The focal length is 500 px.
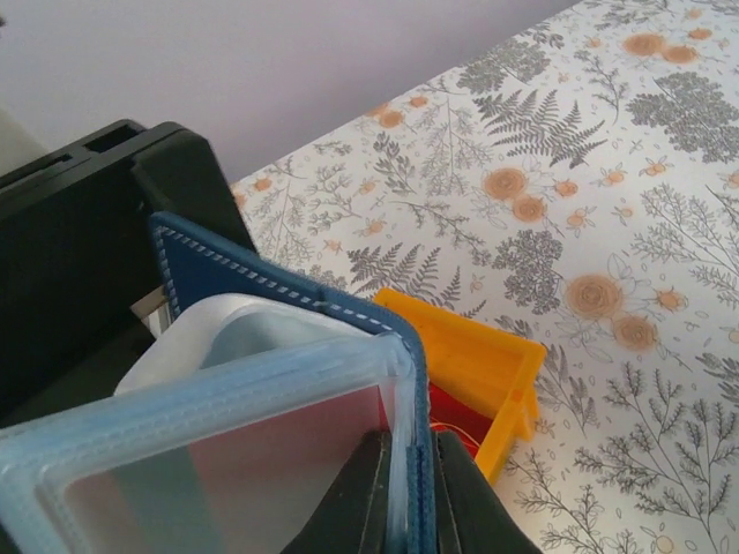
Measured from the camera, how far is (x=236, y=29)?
52.6cm

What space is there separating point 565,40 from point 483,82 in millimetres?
108

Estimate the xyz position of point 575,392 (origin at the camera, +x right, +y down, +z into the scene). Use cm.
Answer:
(14.5, 8.1, 33.6)

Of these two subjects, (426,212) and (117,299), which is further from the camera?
(426,212)

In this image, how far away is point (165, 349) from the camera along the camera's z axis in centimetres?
9.7

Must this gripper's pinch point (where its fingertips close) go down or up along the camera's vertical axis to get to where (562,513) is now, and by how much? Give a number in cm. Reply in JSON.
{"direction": "down", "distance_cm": 11.3}

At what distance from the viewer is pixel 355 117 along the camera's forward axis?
64.7 cm

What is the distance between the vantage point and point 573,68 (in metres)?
0.53

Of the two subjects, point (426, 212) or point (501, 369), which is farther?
point (426, 212)

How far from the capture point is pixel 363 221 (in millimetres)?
496

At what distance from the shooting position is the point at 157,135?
0.14 m

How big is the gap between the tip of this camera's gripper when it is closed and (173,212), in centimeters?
8.4

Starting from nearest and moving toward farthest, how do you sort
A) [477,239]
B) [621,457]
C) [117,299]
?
[117,299] → [621,457] → [477,239]

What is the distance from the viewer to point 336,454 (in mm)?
94

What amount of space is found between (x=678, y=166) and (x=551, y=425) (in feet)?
0.85

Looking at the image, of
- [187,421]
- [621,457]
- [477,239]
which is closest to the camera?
[187,421]

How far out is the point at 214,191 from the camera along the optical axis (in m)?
0.13

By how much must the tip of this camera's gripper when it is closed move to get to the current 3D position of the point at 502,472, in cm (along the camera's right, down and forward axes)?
(8.0, 9.6, 22.9)

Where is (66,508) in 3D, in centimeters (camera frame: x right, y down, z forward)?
(-4.6, 3.5, 7.8)

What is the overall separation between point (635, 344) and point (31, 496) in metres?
0.36

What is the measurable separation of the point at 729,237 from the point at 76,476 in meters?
0.44

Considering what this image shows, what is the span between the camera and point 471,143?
509mm

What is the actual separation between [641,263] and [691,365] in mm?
89

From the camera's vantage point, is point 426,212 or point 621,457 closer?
point 621,457

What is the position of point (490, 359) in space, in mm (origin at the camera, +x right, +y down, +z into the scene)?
(76, 52, 306)

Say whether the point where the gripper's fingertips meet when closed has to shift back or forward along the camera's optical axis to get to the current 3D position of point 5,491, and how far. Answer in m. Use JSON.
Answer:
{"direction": "back", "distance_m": 0.020}

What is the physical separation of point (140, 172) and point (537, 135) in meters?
0.44
